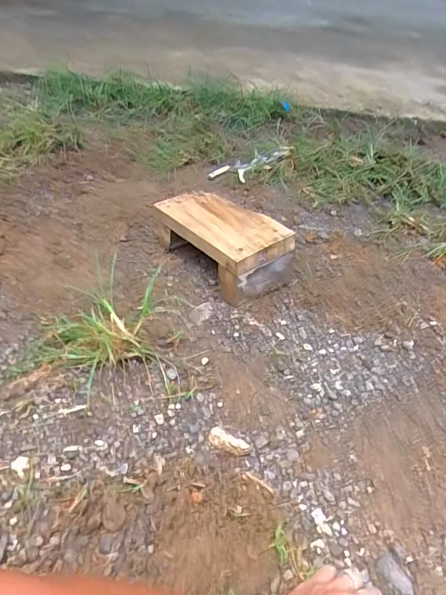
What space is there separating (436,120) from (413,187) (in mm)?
667

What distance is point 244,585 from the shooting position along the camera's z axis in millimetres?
462

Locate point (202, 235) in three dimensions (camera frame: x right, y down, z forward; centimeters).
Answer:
(-3.9, -11.6, 83.3)

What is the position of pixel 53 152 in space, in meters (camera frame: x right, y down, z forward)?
(-0.507, -0.434, 1.323)

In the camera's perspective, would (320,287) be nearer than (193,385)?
No

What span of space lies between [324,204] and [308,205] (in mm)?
43

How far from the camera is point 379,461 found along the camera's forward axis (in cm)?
58.6

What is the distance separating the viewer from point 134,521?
0.509m

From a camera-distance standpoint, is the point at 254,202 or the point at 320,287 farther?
the point at 254,202

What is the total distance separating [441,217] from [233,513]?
3.089ft

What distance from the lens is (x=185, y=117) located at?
5.199 ft

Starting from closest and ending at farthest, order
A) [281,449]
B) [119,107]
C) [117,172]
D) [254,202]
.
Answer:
[281,449]
[254,202]
[117,172]
[119,107]

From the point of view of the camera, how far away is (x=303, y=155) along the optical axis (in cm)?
131.6

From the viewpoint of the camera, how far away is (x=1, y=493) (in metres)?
0.531

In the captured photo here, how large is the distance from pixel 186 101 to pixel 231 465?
1449 mm

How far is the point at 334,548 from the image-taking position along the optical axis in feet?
1.616

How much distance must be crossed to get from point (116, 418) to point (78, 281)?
1.152ft

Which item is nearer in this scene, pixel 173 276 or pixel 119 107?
pixel 173 276

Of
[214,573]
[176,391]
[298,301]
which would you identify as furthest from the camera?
[298,301]

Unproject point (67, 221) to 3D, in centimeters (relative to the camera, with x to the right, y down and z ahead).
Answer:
(-36.8, -17.9, 104.4)

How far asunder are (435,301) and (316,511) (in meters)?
0.521

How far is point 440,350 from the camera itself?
0.762 meters

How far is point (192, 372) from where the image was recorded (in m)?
0.700
